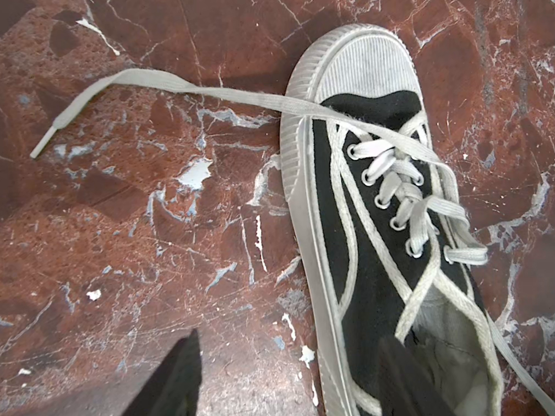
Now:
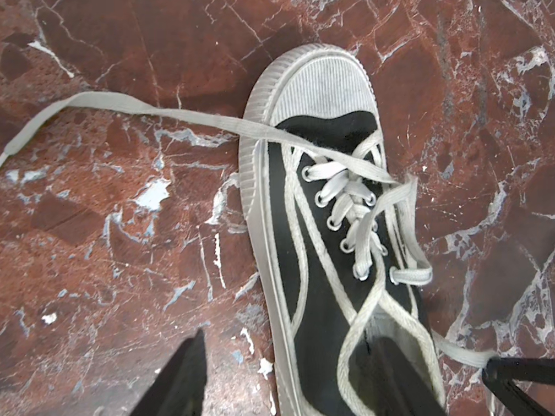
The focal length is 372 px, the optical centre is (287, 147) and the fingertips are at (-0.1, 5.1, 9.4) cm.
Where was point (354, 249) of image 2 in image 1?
[408, 225]
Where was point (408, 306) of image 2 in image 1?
[463, 287]
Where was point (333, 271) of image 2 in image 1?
[384, 248]
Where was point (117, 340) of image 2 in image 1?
[160, 320]
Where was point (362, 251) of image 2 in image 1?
[418, 225]
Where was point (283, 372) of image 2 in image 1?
[328, 358]
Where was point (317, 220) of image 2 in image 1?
[364, 198]
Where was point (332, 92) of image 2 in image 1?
[375, 71]
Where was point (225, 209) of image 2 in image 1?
[266, 191]
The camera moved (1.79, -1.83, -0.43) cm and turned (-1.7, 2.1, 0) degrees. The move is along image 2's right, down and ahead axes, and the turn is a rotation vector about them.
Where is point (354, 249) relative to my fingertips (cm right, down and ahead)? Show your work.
In image 1: (408, 225)
Lens distortion: small
Corrected for the turn = (408, 225) rotated by (1.7, -2.1, 0) degrees = (392, 213)
Disparity in x = 392 - 354 = 38 px
Pixels from centre = 392 - 287 = 105 px
Depth = (focal length · move right - pixels from centre · move ahead) / disparity = (372 · 1.79 - 105 · (-0.43)) / 38 = (665.88 - (-45.15)) / 38 = 711.03 / 38 = 18.7 cm
Right of the camera ≈ 3.4 cm
Down from the camera ≈ 4.8 cm
Offset = (right, down, depth) - fingertips = (3.4, 4.8, 18.7) - (-0.1, 5.1, 9.4) = (3.5, -0.3, 9.3) cm
Between the fingers? no
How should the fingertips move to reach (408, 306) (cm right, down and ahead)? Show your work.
In image 1: (463, 287)
Lens distortion: small
Corrected for the turn = (463, 287) rotated by (1.7, -2.1, 0) degrees = (445, 272)
Disparity in x = 445 - 408 = 37 px
Pixels from centre = 445 - 287 = 158 px
Depth = (focal length · move right - pixels from centre · move ahead) / disparity = (372 · 1.79 - 158 · (-0.43)) / 37 = (665.88 - (-67.94)) / 37 = 733.82 / 37 = 19.8 cm
Right of the camera ≈ 6.4 cm
Down from the camera ≈ 7.9 cm
Offset = (right, down, depth) - fingertips = (6.4, 7.9, 19.8) - (-0.1, 5.1, 9.4) = (6.5, 2.8, 10.4) cm
Between the fingers? no
